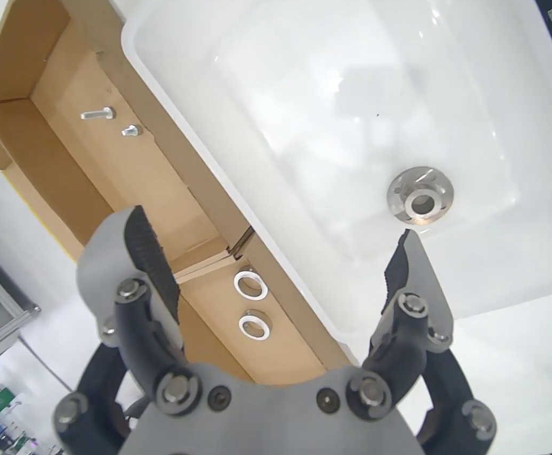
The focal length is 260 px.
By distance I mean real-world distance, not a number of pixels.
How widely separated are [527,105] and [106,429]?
0.304 m

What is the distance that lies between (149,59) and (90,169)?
25.8 cm

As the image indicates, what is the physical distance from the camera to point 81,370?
2653 millimetres

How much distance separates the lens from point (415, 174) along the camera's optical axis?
0.228 metres

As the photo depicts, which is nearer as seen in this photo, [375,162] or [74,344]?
[375,162]

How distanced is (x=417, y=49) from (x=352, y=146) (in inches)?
3.49

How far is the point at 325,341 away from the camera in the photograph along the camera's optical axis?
12.72 inches

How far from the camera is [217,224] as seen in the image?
0.832 ft

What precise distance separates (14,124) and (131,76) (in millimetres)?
233

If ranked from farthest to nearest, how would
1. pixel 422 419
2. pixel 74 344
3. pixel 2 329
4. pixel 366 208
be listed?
1. pixel 74 344
2. pixel 2 329
3. pixel 422 419
4. pixel 366 208

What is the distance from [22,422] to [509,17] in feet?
25.747

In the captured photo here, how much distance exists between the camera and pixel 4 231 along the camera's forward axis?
6.095 ft

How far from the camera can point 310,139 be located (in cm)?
24.8

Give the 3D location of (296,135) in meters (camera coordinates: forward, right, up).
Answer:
(0.250, 0.020, 0.091)

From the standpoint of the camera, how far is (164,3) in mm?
152

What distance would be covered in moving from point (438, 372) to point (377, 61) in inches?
8.82

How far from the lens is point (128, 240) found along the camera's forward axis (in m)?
0.088

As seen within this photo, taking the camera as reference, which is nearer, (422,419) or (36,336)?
(422,419)

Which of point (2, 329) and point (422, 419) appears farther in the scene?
point (2, 329)

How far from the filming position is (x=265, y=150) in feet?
0.874

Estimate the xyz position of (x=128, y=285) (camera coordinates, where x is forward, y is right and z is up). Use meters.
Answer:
(0.080, -0.047, -0.018)

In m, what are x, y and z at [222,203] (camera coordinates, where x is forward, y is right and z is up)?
(0.269, -0.057, 0.025)

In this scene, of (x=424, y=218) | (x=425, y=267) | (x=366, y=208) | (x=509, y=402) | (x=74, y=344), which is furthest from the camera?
(x=74, y=344)
